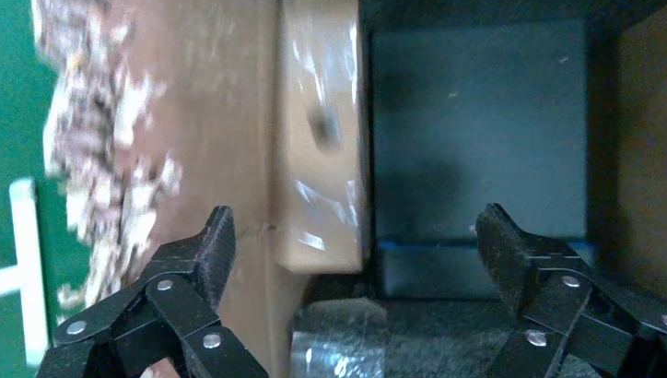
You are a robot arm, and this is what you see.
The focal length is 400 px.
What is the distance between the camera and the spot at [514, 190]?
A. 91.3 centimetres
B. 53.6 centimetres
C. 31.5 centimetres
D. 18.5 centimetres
C
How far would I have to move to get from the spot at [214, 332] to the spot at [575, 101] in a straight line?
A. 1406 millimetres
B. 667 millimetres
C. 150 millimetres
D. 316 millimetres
D
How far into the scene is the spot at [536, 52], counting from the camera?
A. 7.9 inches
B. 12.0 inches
B
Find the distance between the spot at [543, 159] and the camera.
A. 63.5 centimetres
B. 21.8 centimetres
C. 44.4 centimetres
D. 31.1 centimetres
D
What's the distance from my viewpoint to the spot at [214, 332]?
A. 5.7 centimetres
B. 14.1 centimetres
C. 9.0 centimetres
C
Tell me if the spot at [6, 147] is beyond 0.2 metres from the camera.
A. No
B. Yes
B
